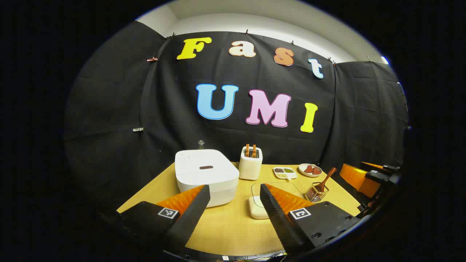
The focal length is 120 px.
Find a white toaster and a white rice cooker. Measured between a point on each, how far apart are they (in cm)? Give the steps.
White toaster: at (250, 162), depth ≈ 60.8 cm
White rice cooker: at (205, 174), depth ≈ 35.7 cm
Offset across the image ≈ 18.5 cm
Depth offset = 60.8 − 35.7 = 25.1 cm
Total distance = √(offset across the image² + depth offset²) = √(18.5² + 25.1²) = 31.2 cm
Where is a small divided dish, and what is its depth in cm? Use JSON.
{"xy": [284, 171], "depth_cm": 69.6}
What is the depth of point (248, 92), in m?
0.836
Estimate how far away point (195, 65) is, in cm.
76.3
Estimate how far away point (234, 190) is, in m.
0.391
